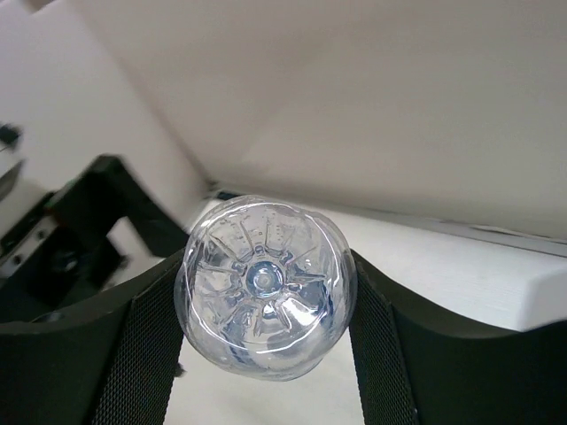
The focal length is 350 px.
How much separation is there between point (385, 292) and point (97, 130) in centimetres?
79.7

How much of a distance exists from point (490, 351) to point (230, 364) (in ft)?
0.248

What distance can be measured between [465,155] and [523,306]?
23.1 centimetres

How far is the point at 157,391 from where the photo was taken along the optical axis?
106 millimetres

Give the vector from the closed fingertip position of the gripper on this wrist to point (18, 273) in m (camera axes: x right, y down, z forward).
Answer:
(-0.147, 0.015, 0.049)

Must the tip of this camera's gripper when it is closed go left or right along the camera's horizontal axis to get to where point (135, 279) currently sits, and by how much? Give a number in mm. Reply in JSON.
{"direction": "left", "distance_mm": 40}

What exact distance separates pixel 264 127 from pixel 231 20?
20.4cm

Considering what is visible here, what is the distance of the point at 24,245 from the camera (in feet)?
0.678

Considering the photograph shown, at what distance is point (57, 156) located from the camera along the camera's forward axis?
0.686 m

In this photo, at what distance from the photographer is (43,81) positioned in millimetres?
642

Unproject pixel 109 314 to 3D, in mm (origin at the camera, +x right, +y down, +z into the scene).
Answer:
(-40, 22, 79)

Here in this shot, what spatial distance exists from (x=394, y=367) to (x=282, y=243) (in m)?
0.051

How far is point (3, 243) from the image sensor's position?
0.206 m

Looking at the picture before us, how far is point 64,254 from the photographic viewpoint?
23.2cm

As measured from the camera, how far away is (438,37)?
37.6 cm

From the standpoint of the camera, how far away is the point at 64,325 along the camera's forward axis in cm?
6.9

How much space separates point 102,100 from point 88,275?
24.25 inches

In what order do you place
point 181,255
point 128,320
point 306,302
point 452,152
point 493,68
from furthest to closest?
1. point 452,152
2. point 493,68
3. point 181,255
4. point 306,302
5. point 128,320

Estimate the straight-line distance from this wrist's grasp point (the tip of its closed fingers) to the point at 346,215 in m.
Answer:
0.580

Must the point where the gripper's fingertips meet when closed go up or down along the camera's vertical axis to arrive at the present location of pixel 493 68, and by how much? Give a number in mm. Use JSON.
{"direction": "up", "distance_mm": 179}

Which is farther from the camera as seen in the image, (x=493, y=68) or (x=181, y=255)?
(x=493, y=68)

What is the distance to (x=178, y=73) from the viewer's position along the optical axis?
668 millimetres

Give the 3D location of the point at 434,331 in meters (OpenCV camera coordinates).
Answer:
(0.028, 0.022, 0.065)

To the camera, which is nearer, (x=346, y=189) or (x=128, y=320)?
(x=128, y=320)

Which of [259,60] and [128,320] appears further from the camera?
[259,60]

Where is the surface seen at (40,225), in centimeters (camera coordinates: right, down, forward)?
(-15.5, 0.5, 21.8)

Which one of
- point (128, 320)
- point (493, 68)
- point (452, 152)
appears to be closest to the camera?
point (128, 320)
